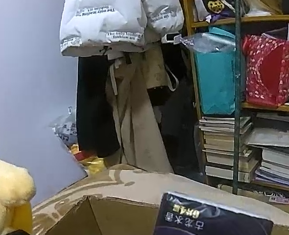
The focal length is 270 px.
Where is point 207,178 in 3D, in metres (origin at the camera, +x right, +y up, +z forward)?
(0.281, -0.271, 1.181)

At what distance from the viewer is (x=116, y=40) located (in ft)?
2.882

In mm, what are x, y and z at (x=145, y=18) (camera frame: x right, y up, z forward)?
(-9, 348, 923)

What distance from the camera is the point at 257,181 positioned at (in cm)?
100.9

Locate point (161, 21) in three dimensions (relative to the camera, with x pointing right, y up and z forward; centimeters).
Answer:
(4.7, 35.8, 97.5)

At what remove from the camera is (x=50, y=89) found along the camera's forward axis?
129.8 cm

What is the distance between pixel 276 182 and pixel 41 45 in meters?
1.231

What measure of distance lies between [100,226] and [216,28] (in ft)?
2.837

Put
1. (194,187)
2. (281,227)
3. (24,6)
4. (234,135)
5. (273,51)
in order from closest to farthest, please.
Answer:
(281,227) → (194,187) → (273,51) → (234,135) → (24,6)

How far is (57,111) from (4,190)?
1241mm

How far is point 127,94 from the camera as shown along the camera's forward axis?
1.173 meters

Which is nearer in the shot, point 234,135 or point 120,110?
point 234,135

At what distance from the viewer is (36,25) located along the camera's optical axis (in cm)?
123.3

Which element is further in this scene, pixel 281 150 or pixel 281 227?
pixel 281 150

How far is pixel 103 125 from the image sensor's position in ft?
3.867

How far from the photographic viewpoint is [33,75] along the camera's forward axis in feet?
4.076

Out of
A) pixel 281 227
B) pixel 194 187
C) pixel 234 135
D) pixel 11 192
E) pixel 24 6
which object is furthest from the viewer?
pixel 24 6

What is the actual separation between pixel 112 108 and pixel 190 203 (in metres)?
1.098

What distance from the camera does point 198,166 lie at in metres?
1.229

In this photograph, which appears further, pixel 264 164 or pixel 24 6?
pixel 24 6

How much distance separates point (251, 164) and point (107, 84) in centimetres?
68.1

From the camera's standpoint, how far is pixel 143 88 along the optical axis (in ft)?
3.837

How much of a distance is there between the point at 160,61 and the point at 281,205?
78.7cm
